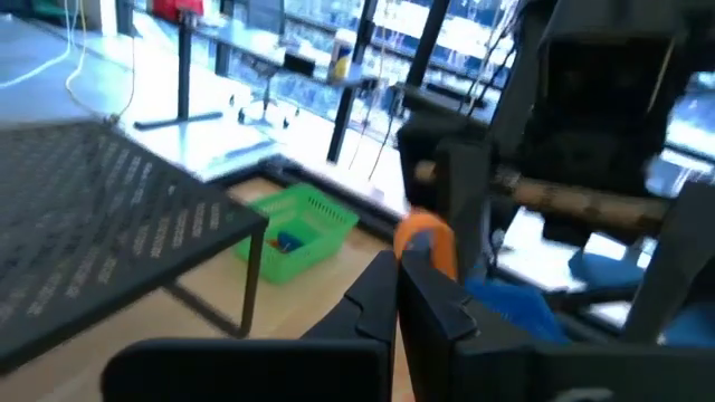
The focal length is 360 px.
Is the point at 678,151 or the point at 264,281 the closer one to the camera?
the point at 264,281

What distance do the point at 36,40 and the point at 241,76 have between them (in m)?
1.92

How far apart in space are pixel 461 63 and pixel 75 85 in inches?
120.78

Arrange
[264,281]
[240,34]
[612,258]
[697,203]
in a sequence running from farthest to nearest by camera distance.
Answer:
[240,34]
[612,258]
[264,281]
[697,203]

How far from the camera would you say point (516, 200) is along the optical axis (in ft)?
0.62

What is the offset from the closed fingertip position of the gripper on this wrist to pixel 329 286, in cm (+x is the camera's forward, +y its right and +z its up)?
(36.3, -5.2, -8.8)

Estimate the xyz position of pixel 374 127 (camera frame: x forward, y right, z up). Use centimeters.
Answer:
(299.3, 11.5, 63.6)

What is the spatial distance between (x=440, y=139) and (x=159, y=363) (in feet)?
0.59

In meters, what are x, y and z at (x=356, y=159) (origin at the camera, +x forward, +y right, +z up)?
(2.834, -0.031, 0.357)

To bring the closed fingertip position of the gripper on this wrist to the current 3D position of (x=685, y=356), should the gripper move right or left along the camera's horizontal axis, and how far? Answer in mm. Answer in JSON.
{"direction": "right", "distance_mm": 21}

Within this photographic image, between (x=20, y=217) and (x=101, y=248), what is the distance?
58 millimetres

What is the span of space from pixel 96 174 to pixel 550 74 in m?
0.32

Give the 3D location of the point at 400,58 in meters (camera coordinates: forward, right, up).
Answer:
(3.096, 0.340, 1.255)

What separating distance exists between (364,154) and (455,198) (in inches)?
109.59

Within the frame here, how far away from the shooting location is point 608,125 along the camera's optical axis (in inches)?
6.56

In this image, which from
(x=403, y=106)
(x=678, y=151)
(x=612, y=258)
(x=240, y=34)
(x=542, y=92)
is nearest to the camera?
(x=542, y=92)

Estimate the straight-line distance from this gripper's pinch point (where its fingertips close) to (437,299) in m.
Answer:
0.04

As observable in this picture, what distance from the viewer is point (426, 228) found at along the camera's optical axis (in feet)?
0.37

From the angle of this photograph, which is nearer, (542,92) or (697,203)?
(697,203)

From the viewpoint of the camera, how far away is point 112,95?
9.269 ft

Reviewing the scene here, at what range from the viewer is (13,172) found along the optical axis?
0.26 m

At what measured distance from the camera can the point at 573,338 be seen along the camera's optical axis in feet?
1.64

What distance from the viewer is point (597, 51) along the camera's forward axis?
147mm

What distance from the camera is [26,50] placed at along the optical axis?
3102 mm

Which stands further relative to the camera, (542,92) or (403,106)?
(403,106)

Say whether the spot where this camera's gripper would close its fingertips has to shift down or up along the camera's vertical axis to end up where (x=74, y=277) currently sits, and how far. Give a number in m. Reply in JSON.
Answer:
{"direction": "down", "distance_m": 0.021}

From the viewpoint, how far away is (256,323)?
15.46 inches
